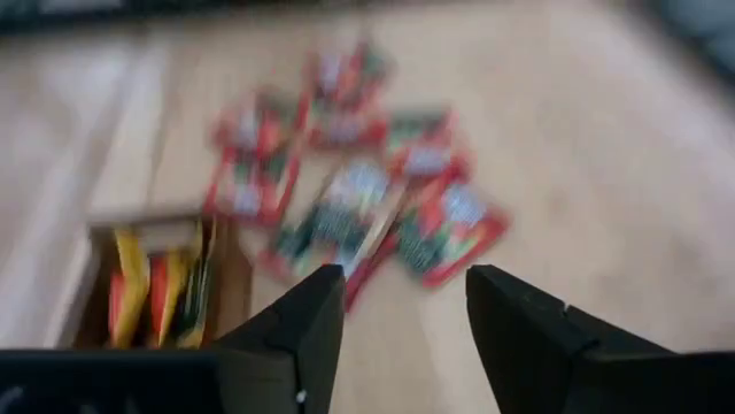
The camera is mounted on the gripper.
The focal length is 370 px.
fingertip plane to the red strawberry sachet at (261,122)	10 in
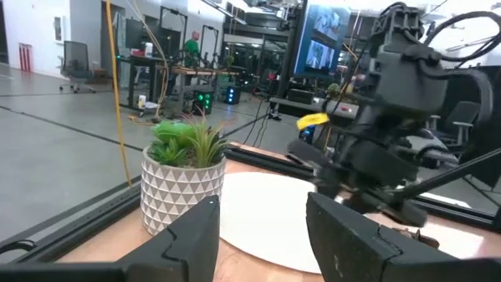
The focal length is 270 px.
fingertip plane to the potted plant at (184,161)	11 in
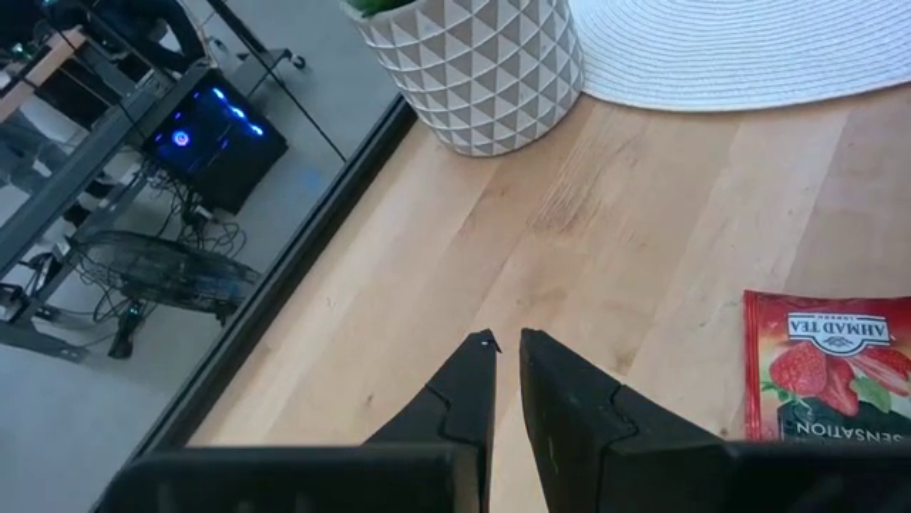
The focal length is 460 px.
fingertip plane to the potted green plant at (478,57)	8 in
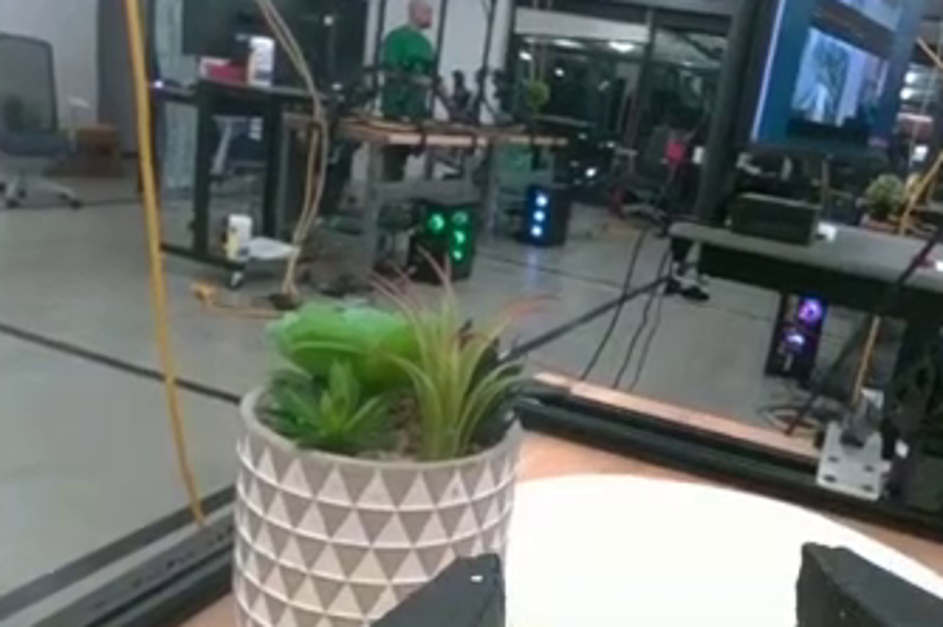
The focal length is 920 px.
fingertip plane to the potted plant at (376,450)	11 in
